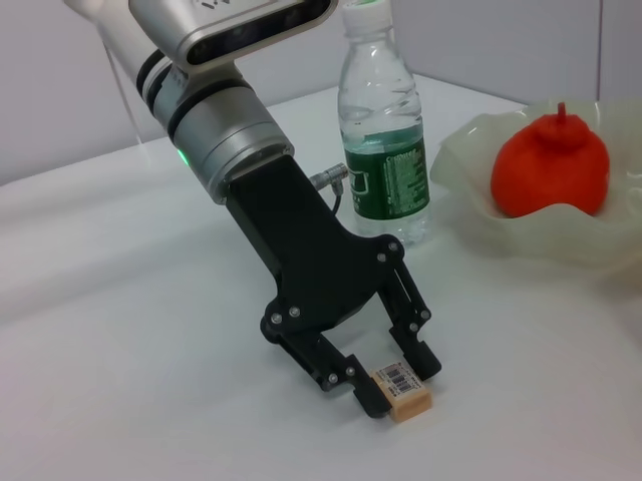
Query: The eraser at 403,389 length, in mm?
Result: 31 millimetres.
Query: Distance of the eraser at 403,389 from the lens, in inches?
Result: 12.5 inches.
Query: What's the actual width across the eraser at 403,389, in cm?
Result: 2.0 centimetres.
